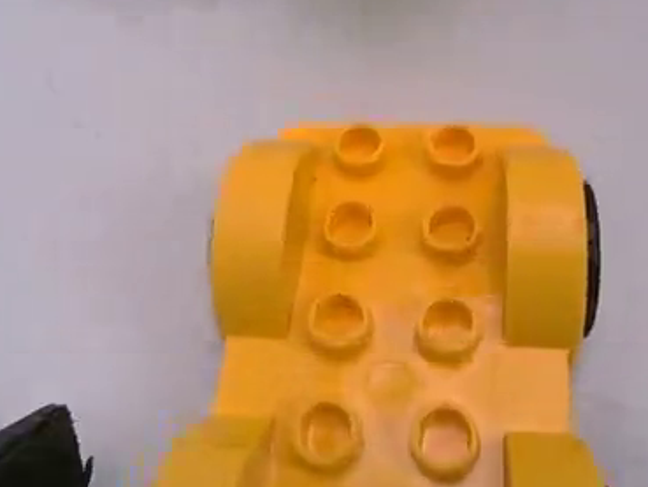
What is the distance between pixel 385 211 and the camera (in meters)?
0.115

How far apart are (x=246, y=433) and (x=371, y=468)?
18 mm

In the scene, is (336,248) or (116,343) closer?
(336,248)

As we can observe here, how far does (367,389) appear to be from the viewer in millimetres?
100

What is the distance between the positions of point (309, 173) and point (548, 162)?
40 millimetres

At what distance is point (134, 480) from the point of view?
12.2cm

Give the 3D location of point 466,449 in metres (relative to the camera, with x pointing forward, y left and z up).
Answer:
(0.094, -0.020, -0.028)

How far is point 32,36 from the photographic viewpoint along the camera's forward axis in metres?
0.182

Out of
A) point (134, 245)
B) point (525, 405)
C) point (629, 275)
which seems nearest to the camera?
point (525, 405)

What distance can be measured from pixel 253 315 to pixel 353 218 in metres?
0.023

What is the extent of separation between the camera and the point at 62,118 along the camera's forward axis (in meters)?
0.166

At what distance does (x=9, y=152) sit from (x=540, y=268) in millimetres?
124

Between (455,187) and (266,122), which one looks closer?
(455,187)

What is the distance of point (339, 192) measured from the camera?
0.117 m

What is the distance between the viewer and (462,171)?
0.375 feet

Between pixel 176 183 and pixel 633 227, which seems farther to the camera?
pixel 176 183

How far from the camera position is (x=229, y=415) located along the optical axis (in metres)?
0.102

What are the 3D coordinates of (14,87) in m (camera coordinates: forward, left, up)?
(0.174, 0.074, 0.038)

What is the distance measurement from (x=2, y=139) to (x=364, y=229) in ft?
0.321

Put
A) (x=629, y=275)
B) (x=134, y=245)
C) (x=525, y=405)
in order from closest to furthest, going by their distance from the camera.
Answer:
(x=525, y=405) → (x=629, y=275) → (x=134, y=245)

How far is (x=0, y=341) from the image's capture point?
0.140m

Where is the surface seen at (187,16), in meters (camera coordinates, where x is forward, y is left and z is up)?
(0.178, 0.035, 0.058)

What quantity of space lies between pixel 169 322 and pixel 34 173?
0.170ft
